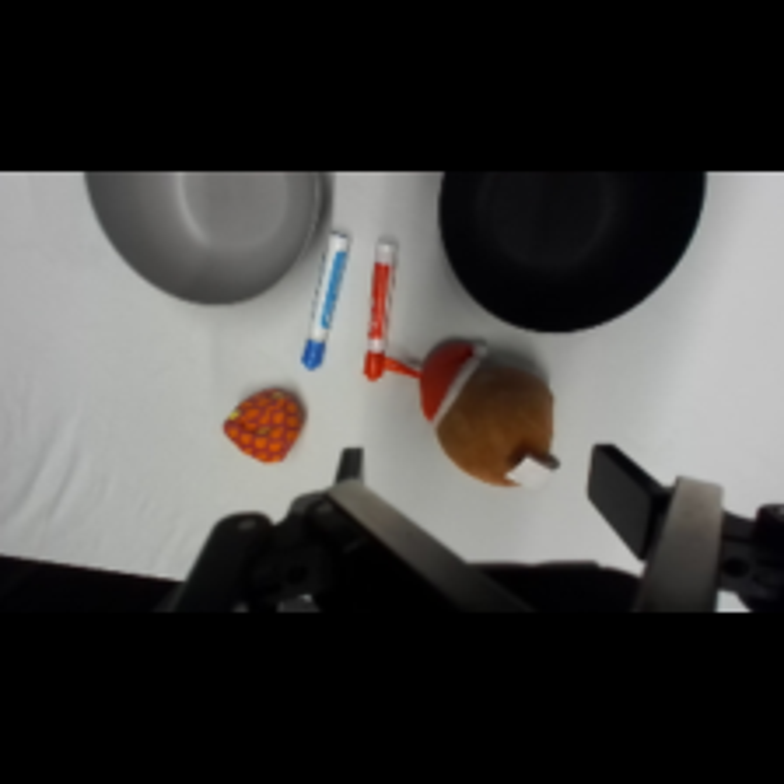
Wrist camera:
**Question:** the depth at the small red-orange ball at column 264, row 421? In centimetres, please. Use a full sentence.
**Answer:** From the lens, the small red-orange ball at column 264, row 421 is about 39.1 centimetres away.

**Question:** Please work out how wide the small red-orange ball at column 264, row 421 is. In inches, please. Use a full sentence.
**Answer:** The small red-orange ball at column 264, row 421 measures 2.5 inches across.

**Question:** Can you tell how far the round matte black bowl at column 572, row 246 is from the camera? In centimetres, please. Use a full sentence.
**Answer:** The round matte black bowl at column 572, row 246 has a depth from the camera of 35.4 centimetres.

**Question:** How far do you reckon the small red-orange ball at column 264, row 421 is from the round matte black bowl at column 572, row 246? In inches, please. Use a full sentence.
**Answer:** The direct distance between the small red-orange ball at column 264, row 421 and the round matte black bowl at column 572, row 246 works out to 12.2 inches.

